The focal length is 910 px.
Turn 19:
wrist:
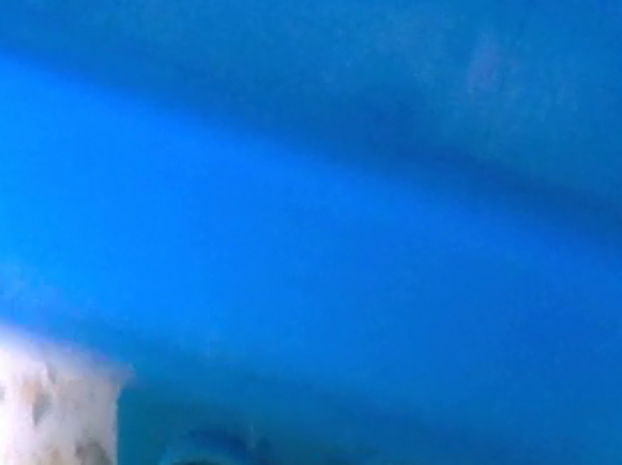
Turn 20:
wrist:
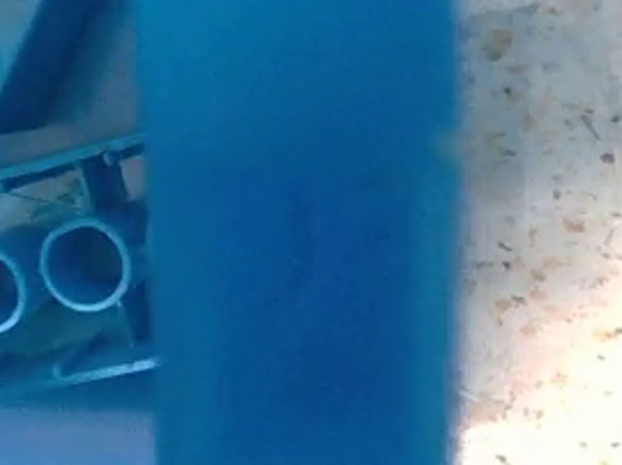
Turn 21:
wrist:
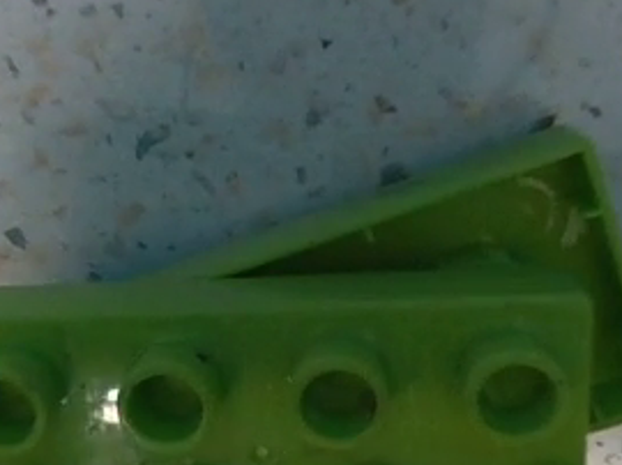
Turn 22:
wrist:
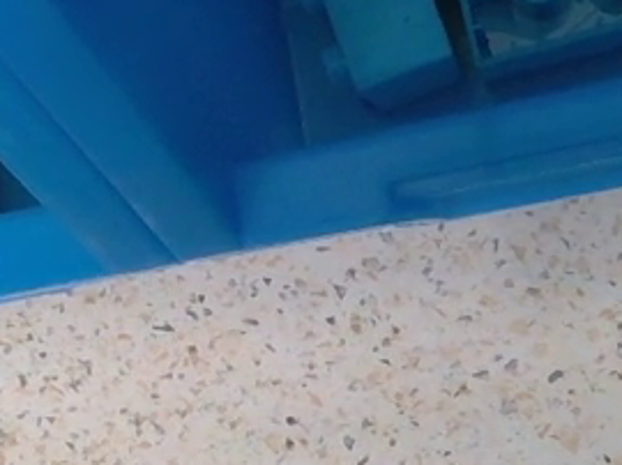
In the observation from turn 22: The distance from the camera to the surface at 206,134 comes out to 6.1 inches.
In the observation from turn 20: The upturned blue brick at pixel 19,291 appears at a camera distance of 5.5 inches.
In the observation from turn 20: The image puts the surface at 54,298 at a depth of 5.6 inches.
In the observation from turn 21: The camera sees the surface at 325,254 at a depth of 3.9 inches.
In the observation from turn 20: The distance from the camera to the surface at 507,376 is 5.7 inches.
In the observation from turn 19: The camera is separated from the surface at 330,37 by 3.5 inches.
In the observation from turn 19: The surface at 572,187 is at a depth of 3.6 inches.
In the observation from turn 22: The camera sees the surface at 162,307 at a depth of 8.6 inches.
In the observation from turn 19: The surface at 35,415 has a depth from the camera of 3.7 inches.
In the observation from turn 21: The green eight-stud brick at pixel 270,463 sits 3.6 inches from the camera.
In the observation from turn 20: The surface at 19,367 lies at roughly 5.5 inches from the camera.
